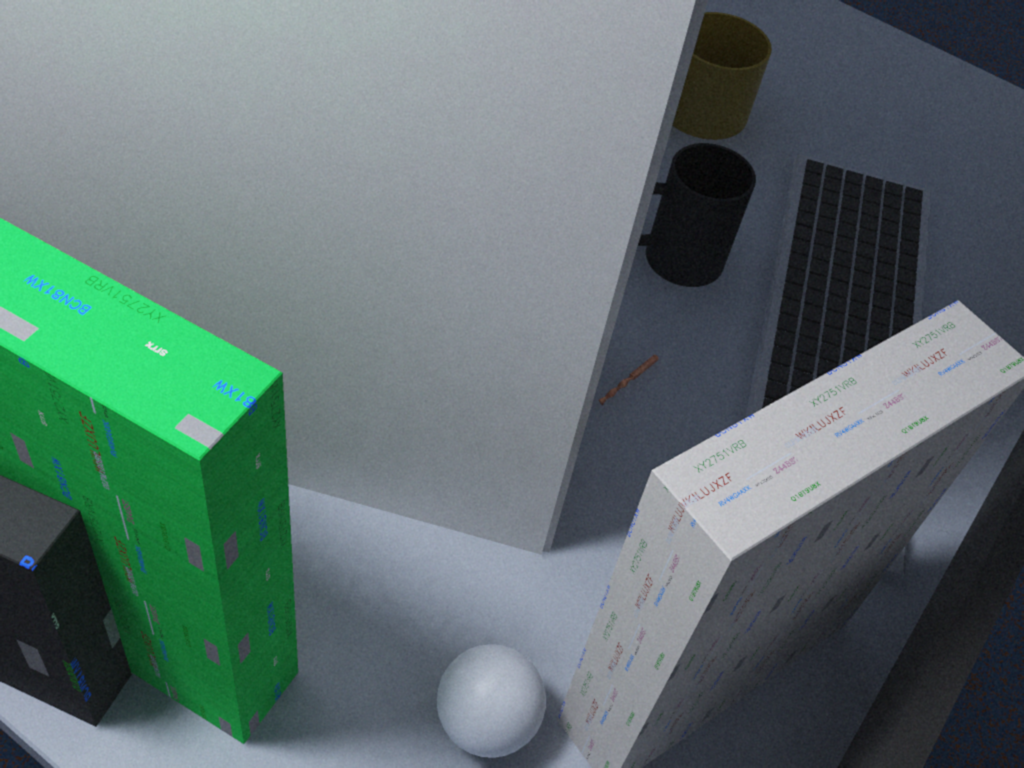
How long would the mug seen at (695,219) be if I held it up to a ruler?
121 mm
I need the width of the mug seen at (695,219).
68 mm
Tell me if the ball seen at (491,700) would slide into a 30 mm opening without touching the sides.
no
